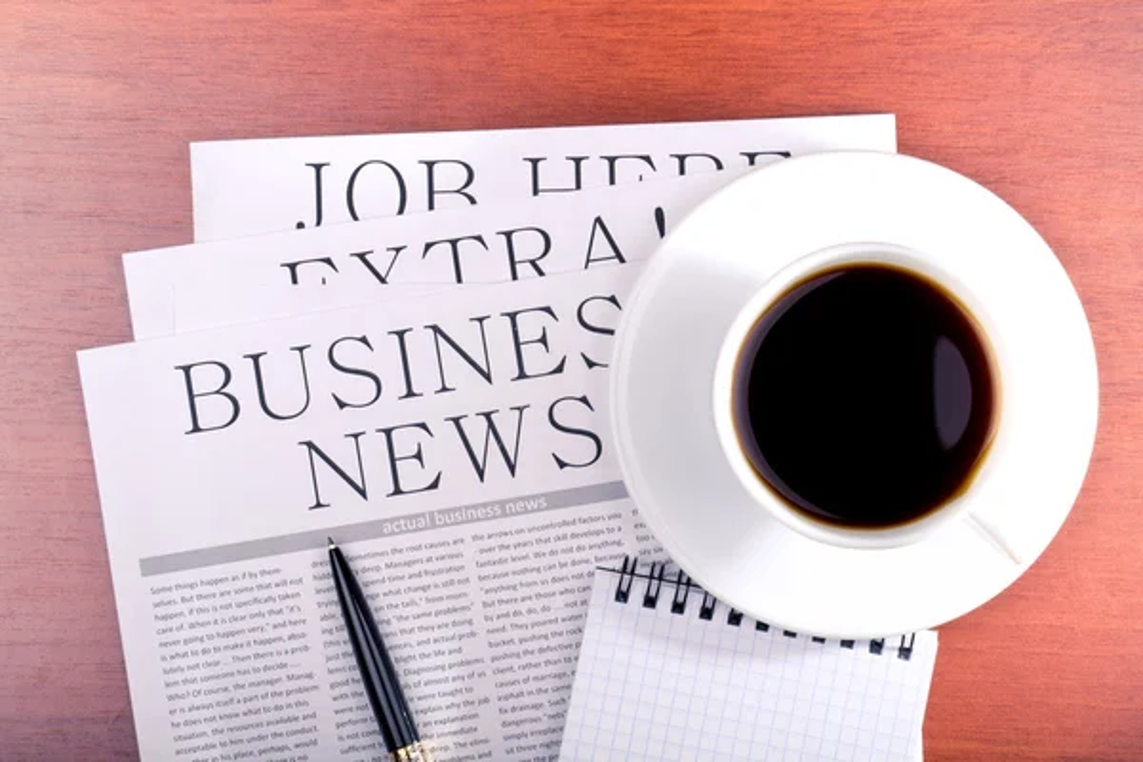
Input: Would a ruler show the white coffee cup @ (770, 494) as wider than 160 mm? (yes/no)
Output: No.
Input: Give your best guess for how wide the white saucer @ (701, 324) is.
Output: 141 mm.
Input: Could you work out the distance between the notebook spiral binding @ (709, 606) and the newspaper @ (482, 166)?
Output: 152 mm.
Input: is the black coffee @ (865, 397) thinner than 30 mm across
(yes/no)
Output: No.
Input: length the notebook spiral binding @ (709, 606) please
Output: 97 mm.
